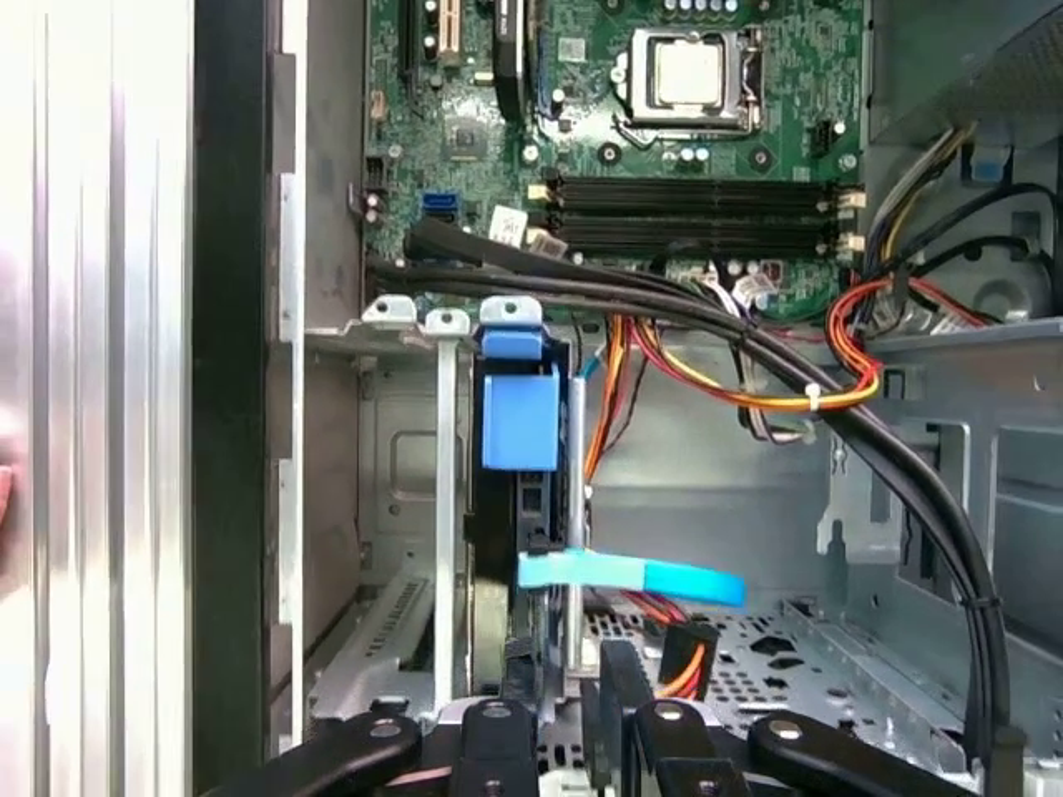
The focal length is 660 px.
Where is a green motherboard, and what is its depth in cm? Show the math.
Pixel: (440, 136)
Opposite edges: (367, 128), (859, 128)
Span in pixels = 859 − 367 = 492 px
Physical span ≈ 24.5 cm
Distance from the camera = focal length × physical span ÷ span in pixels = 660 × 24.5 ÷ 492 = 32.9 cm
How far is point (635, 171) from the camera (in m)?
0.324
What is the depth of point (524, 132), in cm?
32.3
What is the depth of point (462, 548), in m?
0.193
